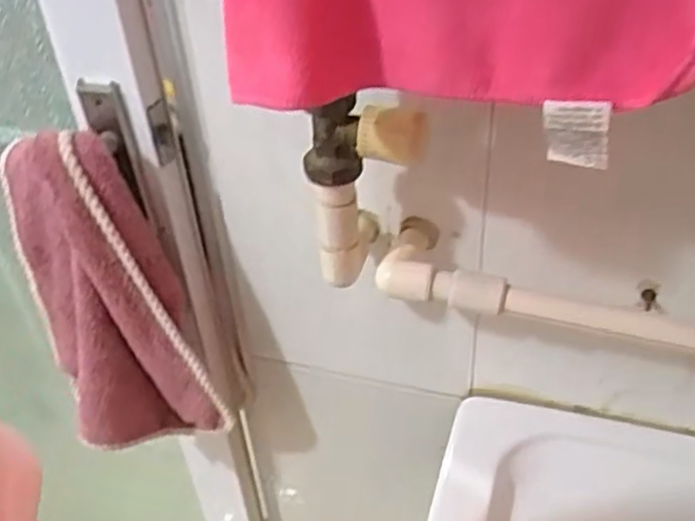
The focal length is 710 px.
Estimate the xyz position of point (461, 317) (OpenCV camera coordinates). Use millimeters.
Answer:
(107, 53, 658)

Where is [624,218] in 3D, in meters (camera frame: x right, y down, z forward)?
(0.275, -0.042, 0.692)

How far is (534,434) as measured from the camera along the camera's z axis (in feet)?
2.20

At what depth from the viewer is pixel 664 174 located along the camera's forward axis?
63.6 cm

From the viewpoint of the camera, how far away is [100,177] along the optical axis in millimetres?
604

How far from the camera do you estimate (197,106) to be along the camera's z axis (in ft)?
2.06

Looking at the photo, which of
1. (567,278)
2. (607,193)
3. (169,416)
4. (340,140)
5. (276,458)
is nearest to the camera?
(340,140)

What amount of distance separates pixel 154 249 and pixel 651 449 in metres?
0.50

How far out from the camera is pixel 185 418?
76.6 centimetres

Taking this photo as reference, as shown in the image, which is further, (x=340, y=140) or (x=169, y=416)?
(x=169, y=416)

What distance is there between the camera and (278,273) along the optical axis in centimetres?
71.9

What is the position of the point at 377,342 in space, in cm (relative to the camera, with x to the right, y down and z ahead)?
(3.1, 8.4, 72.2)

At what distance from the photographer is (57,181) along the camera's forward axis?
0.60 m

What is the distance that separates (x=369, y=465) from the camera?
863 mm

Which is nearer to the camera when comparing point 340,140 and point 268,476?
point 340,140

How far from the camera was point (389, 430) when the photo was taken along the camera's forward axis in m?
0.80

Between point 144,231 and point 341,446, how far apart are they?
37.3 centimetres

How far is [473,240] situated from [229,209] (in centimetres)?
24.6

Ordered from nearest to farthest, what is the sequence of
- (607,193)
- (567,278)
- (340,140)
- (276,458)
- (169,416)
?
(340,140) → (567,278) → (607,193) → (169,416) → (276,458)

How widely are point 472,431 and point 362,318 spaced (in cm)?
15.3

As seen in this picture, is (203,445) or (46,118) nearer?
(46,118)

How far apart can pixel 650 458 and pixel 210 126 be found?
50.5cm

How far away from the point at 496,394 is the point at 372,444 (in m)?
0.19
